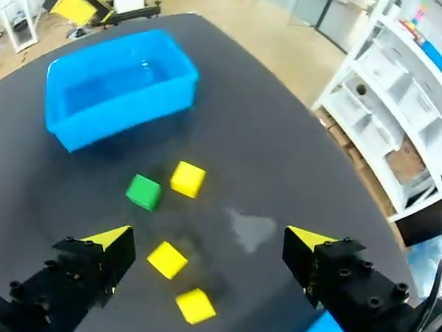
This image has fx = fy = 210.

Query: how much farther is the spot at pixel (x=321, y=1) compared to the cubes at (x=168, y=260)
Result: 191.8 centimetres.
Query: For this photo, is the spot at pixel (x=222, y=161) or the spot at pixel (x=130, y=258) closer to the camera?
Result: The spot at pixel (x=130, y=258).
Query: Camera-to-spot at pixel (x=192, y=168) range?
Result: 25.2 centimetres.
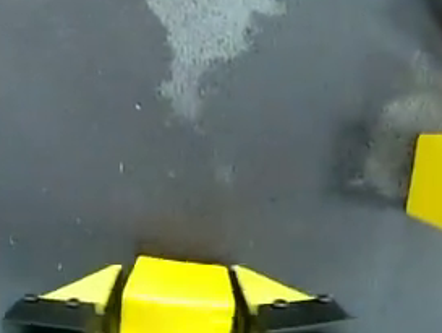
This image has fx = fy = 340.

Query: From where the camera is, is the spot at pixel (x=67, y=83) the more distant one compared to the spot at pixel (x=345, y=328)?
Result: Yes.
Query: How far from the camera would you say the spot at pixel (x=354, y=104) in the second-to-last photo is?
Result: 118.7 centimetres.
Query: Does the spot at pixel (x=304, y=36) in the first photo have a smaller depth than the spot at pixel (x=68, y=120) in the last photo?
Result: No.
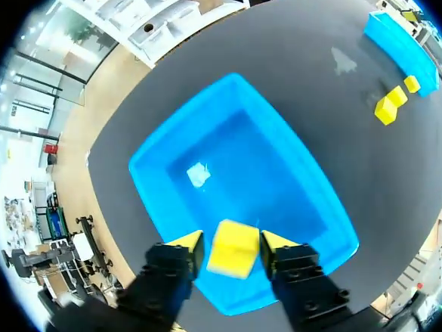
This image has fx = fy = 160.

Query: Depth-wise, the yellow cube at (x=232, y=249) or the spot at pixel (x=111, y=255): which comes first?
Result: The yellow cube at (x=232, y=249).
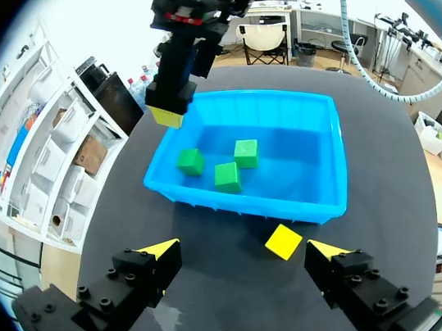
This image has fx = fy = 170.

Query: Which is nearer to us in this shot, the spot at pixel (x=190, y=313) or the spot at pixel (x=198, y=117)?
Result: The spot at pixel (x=190, y=313).
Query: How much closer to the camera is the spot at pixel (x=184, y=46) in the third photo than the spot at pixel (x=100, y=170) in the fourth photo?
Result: 101.5 centimetres.
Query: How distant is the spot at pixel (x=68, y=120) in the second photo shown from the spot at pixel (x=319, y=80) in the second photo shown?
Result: 8.5 centimetres.
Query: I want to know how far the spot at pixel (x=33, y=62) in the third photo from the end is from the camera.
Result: 10.1 centimetres.
